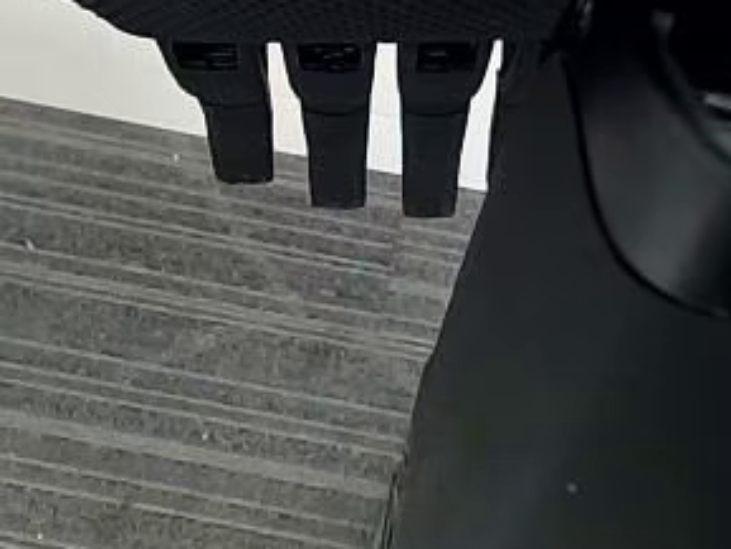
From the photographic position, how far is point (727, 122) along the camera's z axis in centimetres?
5.7

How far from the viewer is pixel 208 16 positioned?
80mm

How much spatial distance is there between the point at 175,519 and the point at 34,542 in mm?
95

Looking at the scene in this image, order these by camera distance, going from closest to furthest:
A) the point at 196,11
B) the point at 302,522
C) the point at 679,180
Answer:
1. the point at 679,180
2. the point at 196,11
3. the point at 302,522

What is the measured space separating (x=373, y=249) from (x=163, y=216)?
17.4 centimetres

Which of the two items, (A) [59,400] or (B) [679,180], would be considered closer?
(B) [679,180]

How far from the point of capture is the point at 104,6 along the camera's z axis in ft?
0.256

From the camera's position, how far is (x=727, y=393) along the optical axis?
0.066 m

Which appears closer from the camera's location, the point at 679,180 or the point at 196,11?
the point at 679,180

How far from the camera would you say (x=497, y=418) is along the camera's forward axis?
0.084 metres

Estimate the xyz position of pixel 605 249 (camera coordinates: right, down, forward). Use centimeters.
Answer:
(2.0, -0.2, 6.4)

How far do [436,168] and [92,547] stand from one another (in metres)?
0.511

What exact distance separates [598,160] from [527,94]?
0.46 inches

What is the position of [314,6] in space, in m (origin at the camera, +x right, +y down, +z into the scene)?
(-0.005, -0.028, 0.077)

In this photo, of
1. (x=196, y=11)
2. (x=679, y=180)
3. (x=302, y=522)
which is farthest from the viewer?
(x=302, y=522)

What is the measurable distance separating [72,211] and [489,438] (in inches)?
23.86

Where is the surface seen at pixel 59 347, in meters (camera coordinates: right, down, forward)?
(-0.231, 0.053, 0.603)

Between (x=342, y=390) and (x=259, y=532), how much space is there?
0.113m

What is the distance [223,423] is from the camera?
0.591 meters

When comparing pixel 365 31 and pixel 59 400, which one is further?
pixel 59 400

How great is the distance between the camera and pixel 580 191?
0.065 metres

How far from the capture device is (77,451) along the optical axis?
1.910ft

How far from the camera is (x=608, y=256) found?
0.064 m
